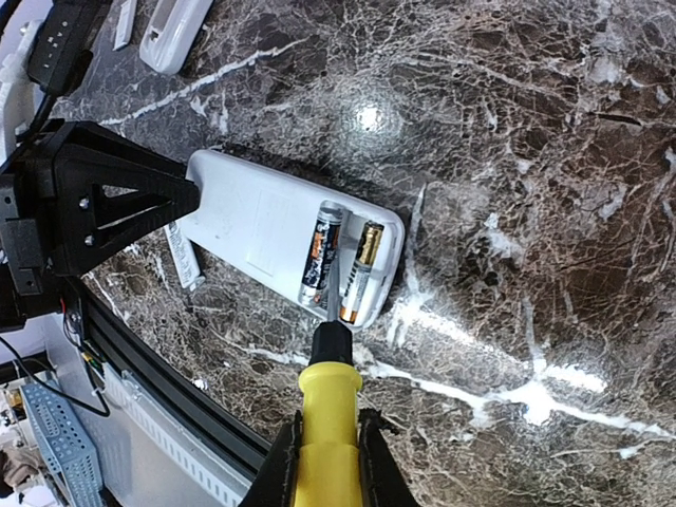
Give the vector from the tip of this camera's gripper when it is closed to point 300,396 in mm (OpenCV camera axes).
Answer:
(-16, 30, 103)

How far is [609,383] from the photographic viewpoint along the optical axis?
0.357 ft

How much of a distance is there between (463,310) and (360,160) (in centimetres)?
7.8

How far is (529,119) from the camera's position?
115 mm

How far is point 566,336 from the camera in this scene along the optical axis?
118 millimetres

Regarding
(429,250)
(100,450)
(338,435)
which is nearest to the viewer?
(338,435)

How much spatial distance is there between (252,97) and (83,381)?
1.638 feet

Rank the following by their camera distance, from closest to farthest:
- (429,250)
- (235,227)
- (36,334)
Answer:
1. (429,250)
2. (235,227)
3. (36,334)

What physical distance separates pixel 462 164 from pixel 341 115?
0.059 meters

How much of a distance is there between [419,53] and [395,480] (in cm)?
14.9

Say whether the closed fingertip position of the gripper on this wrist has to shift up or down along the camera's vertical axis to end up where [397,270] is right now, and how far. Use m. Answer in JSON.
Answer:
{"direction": "up", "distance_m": 0.045}

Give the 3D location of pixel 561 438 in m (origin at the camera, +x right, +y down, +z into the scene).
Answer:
(0.102, 0.081, 0.121)

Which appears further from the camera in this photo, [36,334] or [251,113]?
[36,334]

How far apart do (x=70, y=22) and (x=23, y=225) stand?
9.1 cm

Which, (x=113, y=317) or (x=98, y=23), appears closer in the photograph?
(x=98, y=23)

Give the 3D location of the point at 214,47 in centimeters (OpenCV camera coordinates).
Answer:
(-7.1, -12.9, 19.3)

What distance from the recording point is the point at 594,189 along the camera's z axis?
10.6cm

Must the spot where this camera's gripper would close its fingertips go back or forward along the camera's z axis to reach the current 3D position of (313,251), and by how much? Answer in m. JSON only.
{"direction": "forward", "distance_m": 0.053}

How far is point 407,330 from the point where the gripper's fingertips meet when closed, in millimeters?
73

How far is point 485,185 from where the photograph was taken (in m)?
0.129

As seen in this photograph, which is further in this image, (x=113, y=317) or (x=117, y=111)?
(x=113, y=317)

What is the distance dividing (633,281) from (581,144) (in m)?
0.055

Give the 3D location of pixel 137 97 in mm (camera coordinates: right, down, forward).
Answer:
(-154, -127, 247)

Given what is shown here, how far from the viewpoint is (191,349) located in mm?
249

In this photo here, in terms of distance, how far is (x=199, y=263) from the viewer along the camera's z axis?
227 millimetres

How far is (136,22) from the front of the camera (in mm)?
242

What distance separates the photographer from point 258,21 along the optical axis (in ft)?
0.568
